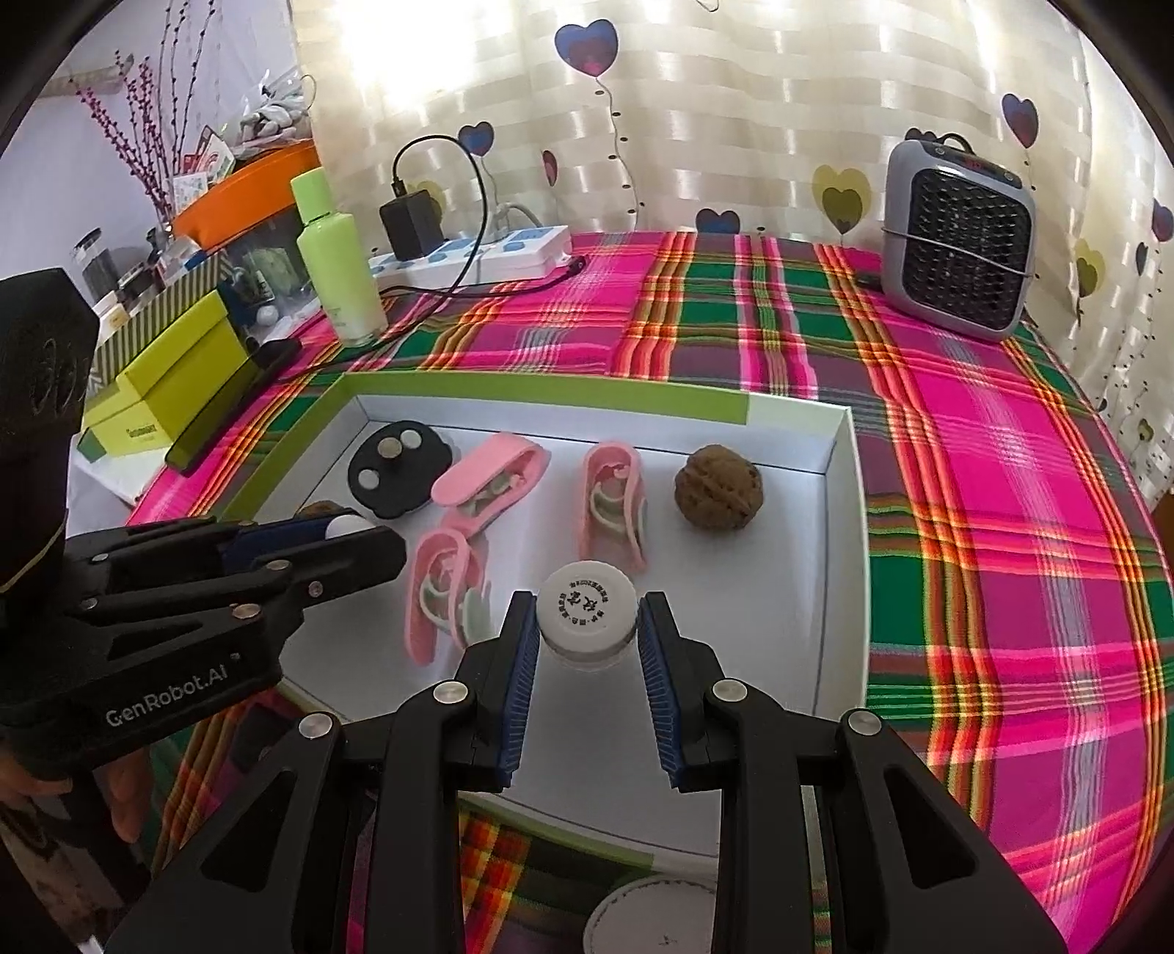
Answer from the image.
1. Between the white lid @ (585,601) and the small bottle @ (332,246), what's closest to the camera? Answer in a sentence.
Between the white lid @ (585,601) and the small bottle @ (332,246), the one closer to the camera is the white lid.
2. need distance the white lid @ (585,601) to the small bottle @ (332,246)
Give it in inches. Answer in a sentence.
Taking depth into account, the white lid @ (585,601) and the small bottle @ (332,246) are 12.5 in apart.
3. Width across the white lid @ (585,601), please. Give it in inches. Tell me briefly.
The true width of the white lid @ (585,601) is 1.0 in.
